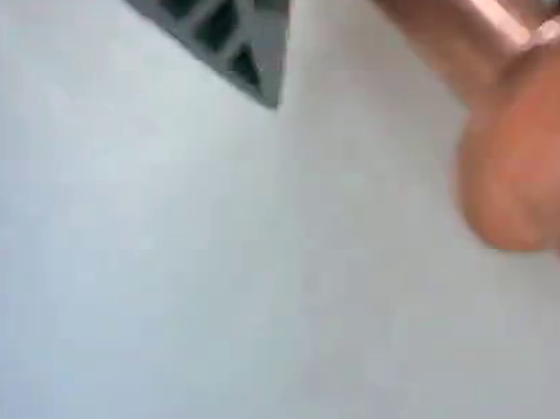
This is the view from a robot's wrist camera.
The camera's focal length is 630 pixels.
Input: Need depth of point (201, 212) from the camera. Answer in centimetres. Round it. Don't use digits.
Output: Eleven centimetres
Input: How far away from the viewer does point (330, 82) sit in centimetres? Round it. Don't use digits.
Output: Ten centimetres
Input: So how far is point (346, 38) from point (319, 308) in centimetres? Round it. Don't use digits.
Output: Five centimetres
